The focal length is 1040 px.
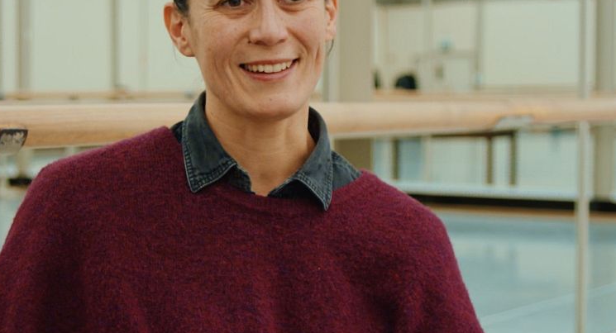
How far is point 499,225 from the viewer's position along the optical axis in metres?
7.61

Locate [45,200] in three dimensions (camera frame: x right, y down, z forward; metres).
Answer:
(-0.30, 0.04, 1.18)

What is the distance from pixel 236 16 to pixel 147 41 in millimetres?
6297

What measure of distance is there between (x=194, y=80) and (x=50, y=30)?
4979mm

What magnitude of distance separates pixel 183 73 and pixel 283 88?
2.10ft

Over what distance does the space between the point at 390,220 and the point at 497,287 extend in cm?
313

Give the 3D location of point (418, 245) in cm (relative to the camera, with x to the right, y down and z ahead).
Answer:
(14, 10, 132)

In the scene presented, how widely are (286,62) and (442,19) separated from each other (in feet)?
38.4

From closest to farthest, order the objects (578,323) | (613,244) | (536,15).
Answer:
(578,323)
(613,244)
(536,15)

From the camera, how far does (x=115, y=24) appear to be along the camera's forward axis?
7.54 meters

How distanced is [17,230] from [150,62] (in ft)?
22.0

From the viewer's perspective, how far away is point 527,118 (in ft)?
9.01

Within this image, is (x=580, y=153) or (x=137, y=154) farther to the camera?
(x=580, y=153)

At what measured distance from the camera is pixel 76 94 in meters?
5.46

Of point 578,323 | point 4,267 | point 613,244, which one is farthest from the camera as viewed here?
point 613,244

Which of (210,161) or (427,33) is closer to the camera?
(210,161)

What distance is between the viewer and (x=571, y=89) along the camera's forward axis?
38.2 ft

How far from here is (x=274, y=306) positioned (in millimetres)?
1240

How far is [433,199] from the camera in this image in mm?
8753

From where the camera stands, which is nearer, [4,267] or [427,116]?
[4,267]

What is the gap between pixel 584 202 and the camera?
11.3 feet

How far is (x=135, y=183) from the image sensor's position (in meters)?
1.21

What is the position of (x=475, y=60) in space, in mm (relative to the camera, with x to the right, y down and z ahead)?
(1878, -1185, 11636)
